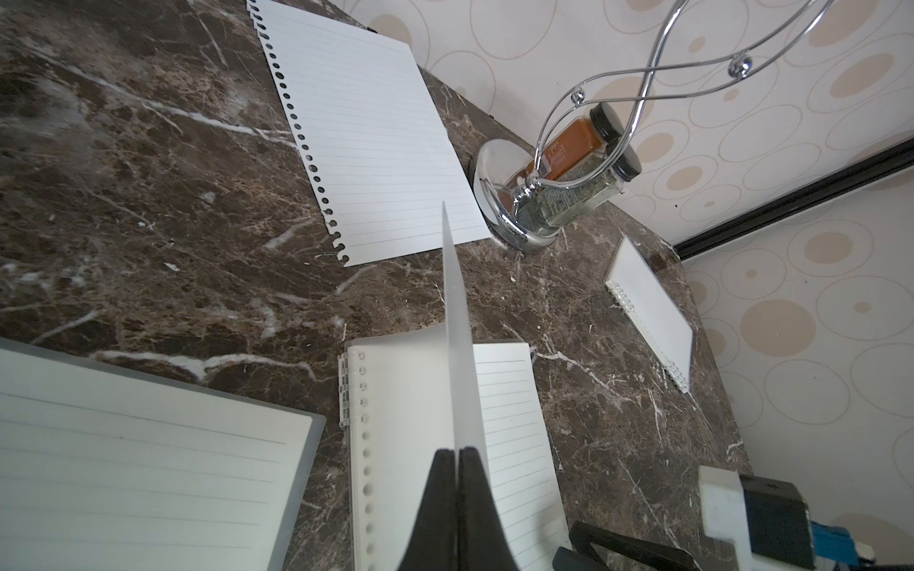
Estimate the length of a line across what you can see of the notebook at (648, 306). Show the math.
Physical size ≈ 21.5 cm
Opposite edges: (614, 257), (690, 365)
Size in the image = √((690 − 614)² + (365 − 257)²) = 132 px
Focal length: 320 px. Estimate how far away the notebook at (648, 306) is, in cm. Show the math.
Depth = focal length × physical size ÷ size in the image = 320 × 21.5 ÷ 132 = 52.1 cm
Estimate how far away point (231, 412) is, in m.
0.17
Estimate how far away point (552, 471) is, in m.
0.29
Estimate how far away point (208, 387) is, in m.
0.17
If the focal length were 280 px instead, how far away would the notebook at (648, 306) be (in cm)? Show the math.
Depth = focal length × physical size ÷ size in the image = 280 × 21.5 ÷ 132 = 45.6 cm
